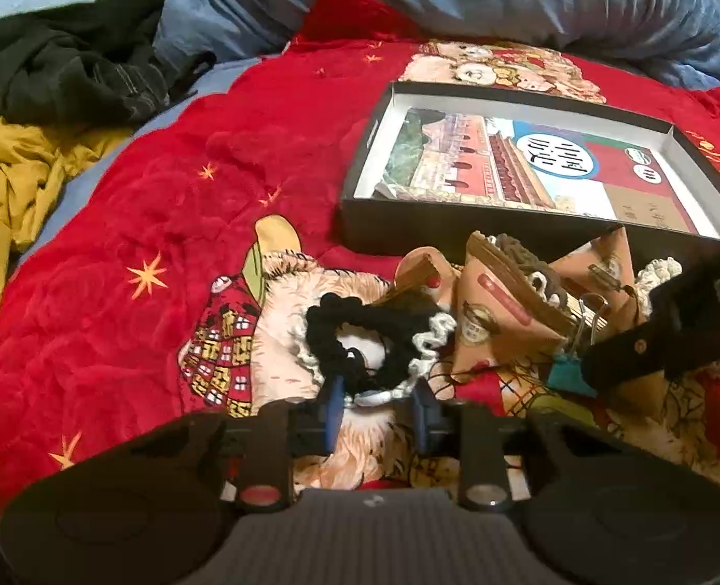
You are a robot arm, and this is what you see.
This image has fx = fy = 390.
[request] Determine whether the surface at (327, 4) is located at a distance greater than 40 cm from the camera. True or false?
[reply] true
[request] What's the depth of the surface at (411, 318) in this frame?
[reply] approx. 17 cm
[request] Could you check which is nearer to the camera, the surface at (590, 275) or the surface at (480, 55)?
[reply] the surface at (590, 275)
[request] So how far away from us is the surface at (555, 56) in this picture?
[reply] approx. 52 cm
